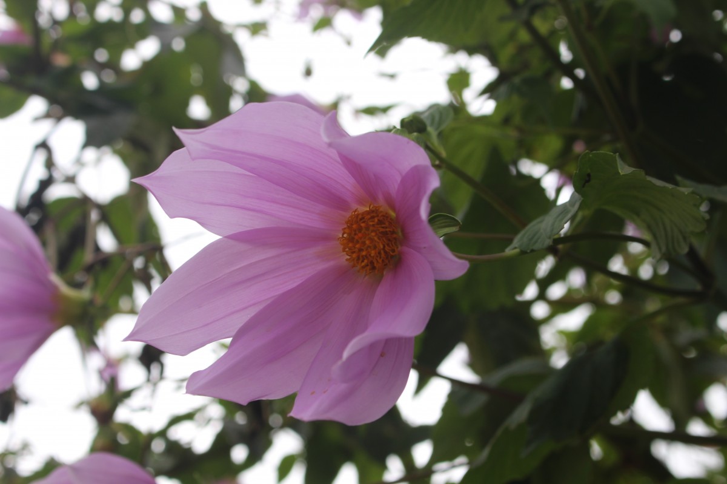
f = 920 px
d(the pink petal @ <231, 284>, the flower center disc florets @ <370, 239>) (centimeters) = 5.5
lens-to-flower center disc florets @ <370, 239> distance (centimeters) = 35.0
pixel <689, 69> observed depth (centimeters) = 45.8
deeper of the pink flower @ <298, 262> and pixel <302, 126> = pink flower @ <298, 262>
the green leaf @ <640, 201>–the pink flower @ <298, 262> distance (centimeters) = 12.9
